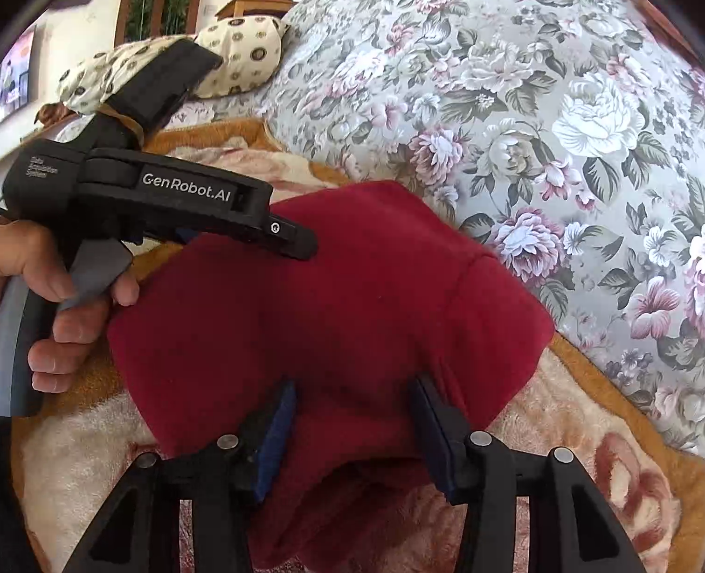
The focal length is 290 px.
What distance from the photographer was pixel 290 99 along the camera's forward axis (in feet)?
1.652

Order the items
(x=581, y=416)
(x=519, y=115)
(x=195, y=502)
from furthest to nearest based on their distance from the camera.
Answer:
1. (x=519, y=115)
2. (x=581, y=416)
3. (x=195, y=502)

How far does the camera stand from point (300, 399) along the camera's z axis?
0.107 m

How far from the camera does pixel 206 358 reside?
11.2 cm

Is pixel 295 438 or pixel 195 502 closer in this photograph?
pixel 195 502

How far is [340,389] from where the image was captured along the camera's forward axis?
0.112 metres

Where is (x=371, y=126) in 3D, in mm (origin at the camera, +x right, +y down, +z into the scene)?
(29, -237, 378)

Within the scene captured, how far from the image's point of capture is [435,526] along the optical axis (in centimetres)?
9.0

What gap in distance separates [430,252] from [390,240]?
0.026m

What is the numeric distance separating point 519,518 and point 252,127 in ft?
2.358

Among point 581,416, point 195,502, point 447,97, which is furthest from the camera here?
point 447,97

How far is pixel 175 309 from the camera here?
12.3 cm

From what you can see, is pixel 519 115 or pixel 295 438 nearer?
pixel 295 438

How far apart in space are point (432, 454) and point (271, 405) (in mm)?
56

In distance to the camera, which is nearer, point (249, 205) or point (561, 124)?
point (249, 205)

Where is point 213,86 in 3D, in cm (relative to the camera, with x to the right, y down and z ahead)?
(-30.2, -45.6, 47.1)

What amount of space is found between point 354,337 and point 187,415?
0.080m

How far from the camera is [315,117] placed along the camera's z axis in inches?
17.94

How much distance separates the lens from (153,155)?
0.078 meters

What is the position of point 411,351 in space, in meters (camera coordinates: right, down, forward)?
(0.026, 0.029, 0.124)

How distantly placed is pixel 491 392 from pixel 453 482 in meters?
0.065

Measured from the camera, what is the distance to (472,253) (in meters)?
0.178

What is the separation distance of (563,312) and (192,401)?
31.2 centimetres
